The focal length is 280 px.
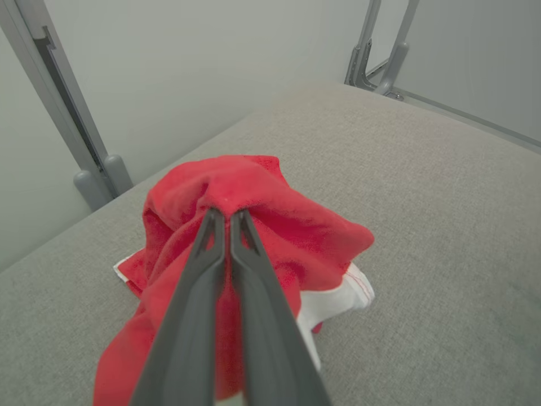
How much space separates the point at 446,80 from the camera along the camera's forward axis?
1018 mm

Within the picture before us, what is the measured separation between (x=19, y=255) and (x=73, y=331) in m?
0.440

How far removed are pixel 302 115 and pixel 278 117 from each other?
0.040m

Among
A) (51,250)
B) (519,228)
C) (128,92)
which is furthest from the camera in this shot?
(128,92)

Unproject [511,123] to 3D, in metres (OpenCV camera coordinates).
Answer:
(0.787, -0.260, 0.967)

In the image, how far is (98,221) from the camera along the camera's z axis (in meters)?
0.307

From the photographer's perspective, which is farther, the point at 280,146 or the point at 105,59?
the point at 105,59

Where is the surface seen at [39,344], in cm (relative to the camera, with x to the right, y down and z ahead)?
(-19.4, 12.1, 20.8)

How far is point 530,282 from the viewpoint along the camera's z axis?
0.938ft

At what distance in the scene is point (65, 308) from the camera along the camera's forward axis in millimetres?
230

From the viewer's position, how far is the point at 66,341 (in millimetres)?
211

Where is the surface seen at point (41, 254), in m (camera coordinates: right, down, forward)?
(-0.257, 0.059, 0.279)

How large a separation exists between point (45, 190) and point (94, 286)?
36.5 centimetres

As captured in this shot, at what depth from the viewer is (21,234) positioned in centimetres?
48.0

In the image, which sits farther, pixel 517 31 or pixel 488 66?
pixel 488 66

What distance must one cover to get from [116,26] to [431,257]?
0.575m

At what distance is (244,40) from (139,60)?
0.280 meters

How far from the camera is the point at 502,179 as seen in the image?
384 millimetres

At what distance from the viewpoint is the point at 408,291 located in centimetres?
26.3

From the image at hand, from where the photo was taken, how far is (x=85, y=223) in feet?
1.002

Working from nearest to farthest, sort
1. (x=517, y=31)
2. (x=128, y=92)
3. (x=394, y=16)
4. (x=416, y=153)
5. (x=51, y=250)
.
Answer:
(x=51, y=250) < (x=416, y=153) < (x=128, y=92) < (x=517, y=31) < (x=394, y=16)

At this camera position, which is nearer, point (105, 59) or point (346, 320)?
point (346, 320)

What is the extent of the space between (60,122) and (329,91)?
0.496 metres
